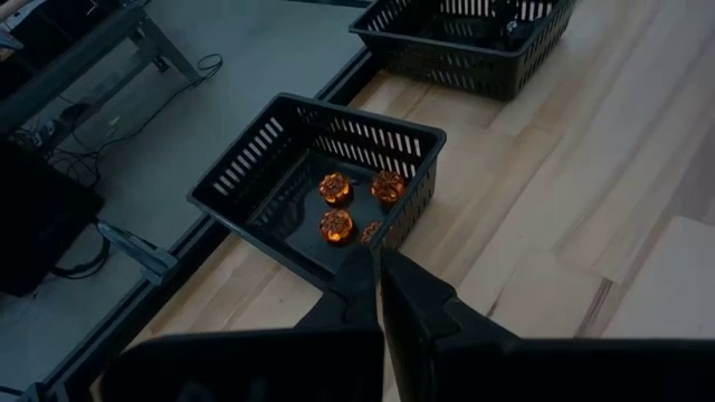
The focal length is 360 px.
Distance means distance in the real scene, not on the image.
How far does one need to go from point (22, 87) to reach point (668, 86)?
8.138 ft

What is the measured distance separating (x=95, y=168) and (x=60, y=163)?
20.7 cm

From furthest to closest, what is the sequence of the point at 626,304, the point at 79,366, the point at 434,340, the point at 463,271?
the point at 79,366 > the point at 463,271 > the point at 626,304 > the point at 434,340

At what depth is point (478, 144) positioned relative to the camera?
260mm

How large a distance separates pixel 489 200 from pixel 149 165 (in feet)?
7.069

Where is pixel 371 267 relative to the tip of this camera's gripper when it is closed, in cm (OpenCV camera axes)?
(-0.7, -0.3, -2.0)

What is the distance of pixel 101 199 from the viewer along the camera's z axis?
193.7cm

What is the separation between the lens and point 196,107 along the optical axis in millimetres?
2156

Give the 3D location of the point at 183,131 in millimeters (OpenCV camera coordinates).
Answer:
(-1006, -417, 2056)

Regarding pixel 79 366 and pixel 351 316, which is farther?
pixel 79 366

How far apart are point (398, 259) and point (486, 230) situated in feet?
0.468

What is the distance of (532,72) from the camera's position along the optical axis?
0.269 metres

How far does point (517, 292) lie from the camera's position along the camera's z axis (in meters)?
0.196

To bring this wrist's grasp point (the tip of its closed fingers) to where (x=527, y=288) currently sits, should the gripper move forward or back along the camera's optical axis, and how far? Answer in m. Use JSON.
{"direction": "forward", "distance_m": 0.086}

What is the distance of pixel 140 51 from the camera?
243.3 centimetres

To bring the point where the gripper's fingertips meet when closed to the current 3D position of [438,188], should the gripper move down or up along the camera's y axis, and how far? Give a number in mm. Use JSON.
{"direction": "up", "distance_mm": 30}

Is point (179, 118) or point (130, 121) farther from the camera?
point (130, 121)

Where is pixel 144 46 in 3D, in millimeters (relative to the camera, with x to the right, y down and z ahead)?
(-1427, -1047, 2374)

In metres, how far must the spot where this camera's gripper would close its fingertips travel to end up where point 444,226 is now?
0.133

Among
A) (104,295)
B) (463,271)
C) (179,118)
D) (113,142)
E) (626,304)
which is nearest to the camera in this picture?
(626,304)

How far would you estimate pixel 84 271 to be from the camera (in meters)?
1.655

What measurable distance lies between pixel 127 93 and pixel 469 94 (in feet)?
10.119

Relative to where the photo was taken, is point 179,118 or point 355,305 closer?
point 355,305

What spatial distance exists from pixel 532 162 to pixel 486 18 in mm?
161

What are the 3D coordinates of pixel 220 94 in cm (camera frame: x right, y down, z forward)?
(-83.0, -65.5, 214.7)

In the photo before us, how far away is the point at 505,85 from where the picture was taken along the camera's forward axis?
0.835ft

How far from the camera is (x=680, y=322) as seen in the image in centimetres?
16.5
